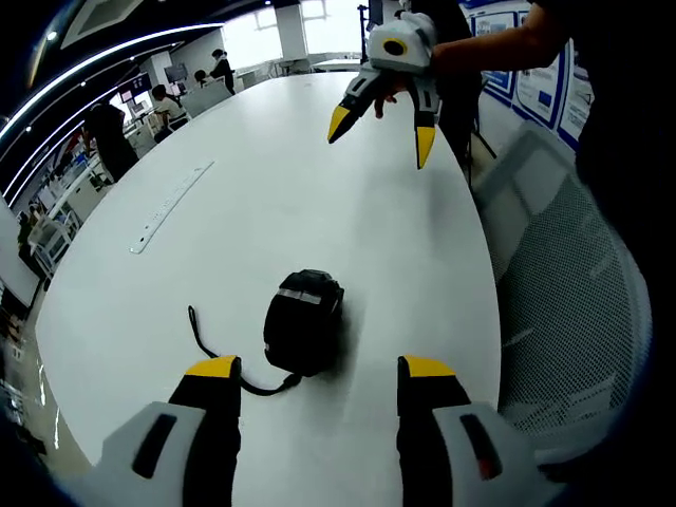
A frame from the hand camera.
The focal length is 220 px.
Find the distance between the spot at pixel column 470, row 240 and the spot at pixel column 214, row 99. Use centimetres. Round it. Format: JSON
Answer: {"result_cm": 167}
need distance the spot at pixel column 194, row 96 to the spot at pixel column 481, row 396
Use centimetres. Round it. Format: JSON
Answer: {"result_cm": 177}
depth of the spot at pixel column 214, row 99
Use centimetres. Round it. Format: JSON
Answer: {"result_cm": 110}
The spot at pixel column 286, row 212 and the spot at pixel column 398, row 280: which one is nearer to the camera? Format: JSON
Answer: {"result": "spot at pixel column 398, row 280"}
Which is closer to where the photo was taken from, the spot at pixel column 150, row 320 or the spot at pixel column 481, row 396? Format: JSON
Answer: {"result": "spot at pixel column 481, row 396"}
